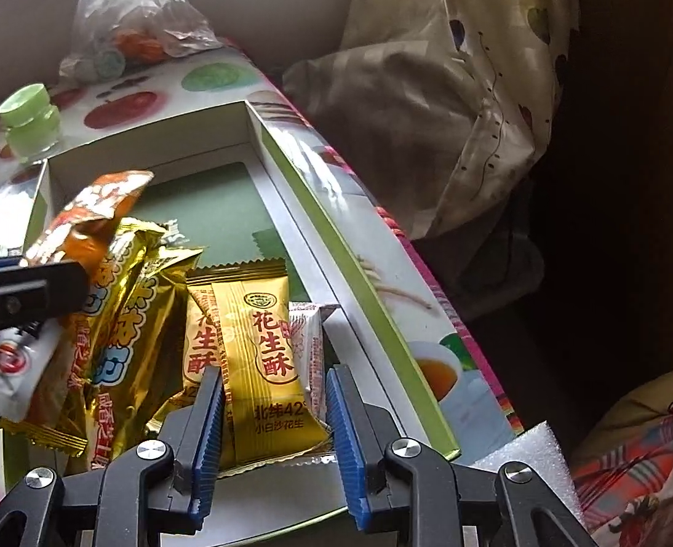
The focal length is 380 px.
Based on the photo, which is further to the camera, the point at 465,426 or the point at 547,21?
the point at 547,21

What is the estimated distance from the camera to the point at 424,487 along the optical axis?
0.220ft

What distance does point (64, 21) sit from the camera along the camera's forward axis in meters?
0.38

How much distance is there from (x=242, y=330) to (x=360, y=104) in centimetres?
49.4

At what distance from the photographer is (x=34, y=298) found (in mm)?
86

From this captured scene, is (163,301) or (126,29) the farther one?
(126,29)

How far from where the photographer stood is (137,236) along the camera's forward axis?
0.16 metres

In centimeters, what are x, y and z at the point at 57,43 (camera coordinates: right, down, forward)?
(-41.8, -37.3, 39.0)

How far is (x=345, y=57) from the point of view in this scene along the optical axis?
532 millimetres

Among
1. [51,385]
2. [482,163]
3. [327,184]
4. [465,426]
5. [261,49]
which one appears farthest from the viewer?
[261,49]

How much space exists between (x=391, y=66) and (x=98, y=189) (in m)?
0.47

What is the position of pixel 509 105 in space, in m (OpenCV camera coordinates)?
(0.245, -0.225, 0.444)

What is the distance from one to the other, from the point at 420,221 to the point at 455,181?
0.247 feet

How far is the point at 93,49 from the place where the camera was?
35.8 cm

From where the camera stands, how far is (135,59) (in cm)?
38.8

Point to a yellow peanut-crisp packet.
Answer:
(269,359)

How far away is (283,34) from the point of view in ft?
1.84

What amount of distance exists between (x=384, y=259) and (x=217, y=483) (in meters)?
0.13
